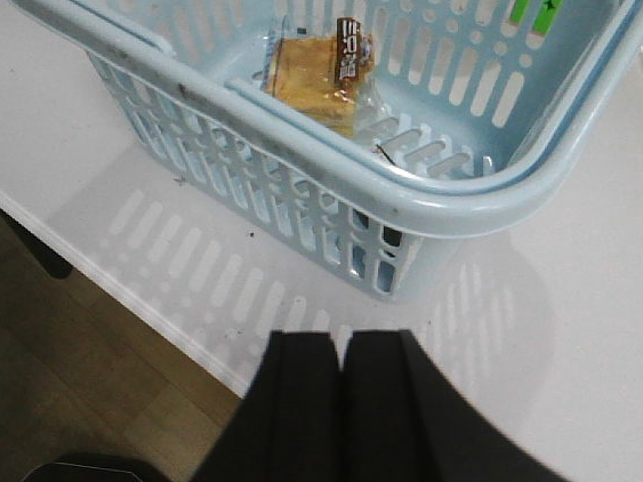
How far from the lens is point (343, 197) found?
0.756 ft

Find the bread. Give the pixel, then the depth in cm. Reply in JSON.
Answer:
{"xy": [318, 70], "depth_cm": 42.7}

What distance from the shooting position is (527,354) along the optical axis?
1.238ft

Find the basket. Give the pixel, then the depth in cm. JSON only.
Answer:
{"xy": [449, 206], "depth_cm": 21.3}

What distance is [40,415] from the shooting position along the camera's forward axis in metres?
1.130

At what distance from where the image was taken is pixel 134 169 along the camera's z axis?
44.4cm

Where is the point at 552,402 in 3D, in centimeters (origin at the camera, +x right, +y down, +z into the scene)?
(14.7, 10.3, 36.3)

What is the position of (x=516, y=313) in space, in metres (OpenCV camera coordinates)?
(0.135, 0.050, 0.391)

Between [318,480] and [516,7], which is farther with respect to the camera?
[516,7]

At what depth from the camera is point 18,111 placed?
0.471 m

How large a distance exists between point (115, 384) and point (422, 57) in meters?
0.971

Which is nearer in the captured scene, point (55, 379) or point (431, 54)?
point (431, 54)

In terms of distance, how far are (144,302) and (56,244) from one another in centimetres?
8.3

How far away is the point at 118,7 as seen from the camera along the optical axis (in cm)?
37.0

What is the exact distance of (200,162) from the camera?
1.213 ft

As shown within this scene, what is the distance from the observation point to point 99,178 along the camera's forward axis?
0.440 metres

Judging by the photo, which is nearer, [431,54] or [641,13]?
[641,13]

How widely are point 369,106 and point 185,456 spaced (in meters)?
0.867
